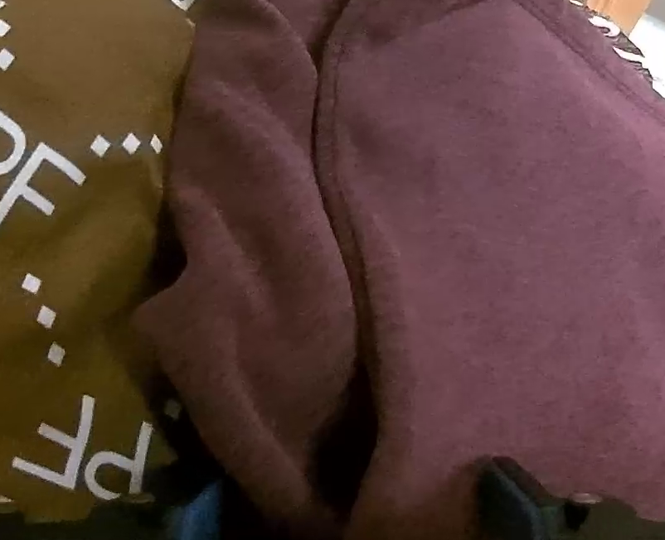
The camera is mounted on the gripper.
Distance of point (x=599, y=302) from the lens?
Looks like 19.7cm.
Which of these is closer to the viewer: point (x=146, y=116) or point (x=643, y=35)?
Closer: point (x=146, y=116)
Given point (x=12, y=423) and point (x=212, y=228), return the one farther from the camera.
Point (x=212, y=228), by depth.
